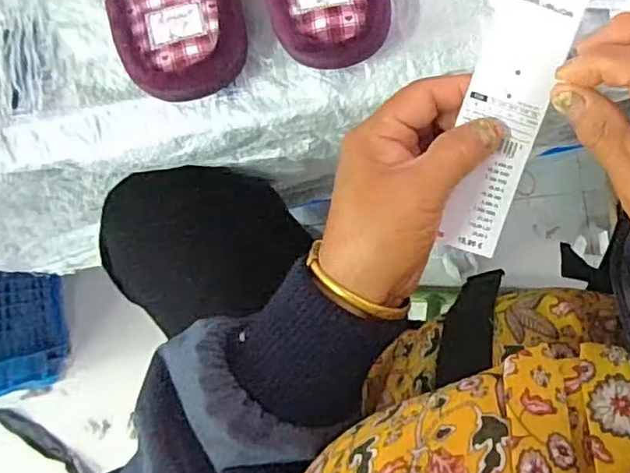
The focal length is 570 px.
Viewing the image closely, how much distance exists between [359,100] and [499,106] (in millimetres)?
107

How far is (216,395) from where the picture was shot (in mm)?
296

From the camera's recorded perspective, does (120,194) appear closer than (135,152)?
No

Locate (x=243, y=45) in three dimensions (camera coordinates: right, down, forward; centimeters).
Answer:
(-4.2, -12.1, 36.2)

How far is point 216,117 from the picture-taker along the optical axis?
0.39 metres

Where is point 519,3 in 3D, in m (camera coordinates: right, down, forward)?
(0.104, -0.119, 0.264)

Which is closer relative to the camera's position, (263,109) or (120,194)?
(263,109)

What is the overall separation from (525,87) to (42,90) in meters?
0.32

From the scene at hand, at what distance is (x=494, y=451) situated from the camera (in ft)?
0.73

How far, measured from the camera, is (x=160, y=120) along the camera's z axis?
0.40 meters

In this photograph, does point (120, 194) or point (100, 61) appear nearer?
point (100, 61)

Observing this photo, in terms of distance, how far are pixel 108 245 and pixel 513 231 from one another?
0.57m

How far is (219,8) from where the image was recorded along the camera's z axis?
35.5 cm

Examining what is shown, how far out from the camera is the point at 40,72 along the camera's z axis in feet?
1.38

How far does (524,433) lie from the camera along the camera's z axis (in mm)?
226

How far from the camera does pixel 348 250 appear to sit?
28.7 cm

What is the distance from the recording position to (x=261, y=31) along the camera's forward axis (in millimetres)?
371

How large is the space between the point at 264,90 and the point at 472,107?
14.8 cm

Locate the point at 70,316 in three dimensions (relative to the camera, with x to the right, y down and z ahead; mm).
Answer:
(-366, 115, 1033)

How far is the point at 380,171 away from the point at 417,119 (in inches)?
1.49

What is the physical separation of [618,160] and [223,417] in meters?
0.22
